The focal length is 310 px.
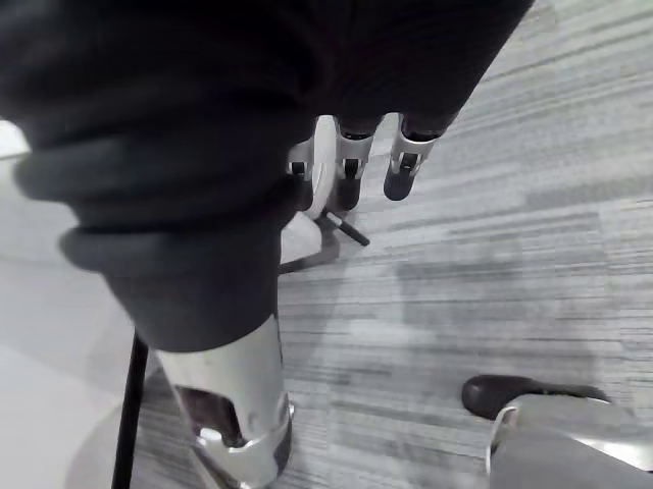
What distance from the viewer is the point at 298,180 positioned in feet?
0.210

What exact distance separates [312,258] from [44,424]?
2.392ft

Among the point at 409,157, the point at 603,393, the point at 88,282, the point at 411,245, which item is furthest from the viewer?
the point at 88,282

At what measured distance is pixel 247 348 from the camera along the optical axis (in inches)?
2.78

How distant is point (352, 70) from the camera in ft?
0.178

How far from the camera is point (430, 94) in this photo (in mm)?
64

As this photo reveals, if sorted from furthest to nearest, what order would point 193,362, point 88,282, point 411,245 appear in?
point 88,282
point 411,245
point 193,362

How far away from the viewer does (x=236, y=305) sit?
6.1cm

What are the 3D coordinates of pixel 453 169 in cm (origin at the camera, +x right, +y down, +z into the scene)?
(25.8, -16.9, 60.0)

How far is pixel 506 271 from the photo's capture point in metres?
0.525

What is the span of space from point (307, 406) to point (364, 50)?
682 mm

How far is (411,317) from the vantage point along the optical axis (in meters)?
0.581

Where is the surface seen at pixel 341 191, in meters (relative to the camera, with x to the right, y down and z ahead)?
(0.012, -0.038, 0.179)

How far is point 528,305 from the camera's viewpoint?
1.646 ft

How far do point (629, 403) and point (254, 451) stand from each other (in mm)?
569

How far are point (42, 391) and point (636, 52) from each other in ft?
4.458

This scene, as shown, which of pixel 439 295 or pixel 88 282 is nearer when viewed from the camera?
pixel 439 295

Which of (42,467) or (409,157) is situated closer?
(409,157)

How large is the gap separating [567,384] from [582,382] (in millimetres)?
18

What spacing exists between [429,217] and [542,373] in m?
0.312

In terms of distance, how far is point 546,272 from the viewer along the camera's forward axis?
0.499 meters

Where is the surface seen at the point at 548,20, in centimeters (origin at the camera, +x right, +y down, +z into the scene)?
(42.9, -44.5, 57.6)
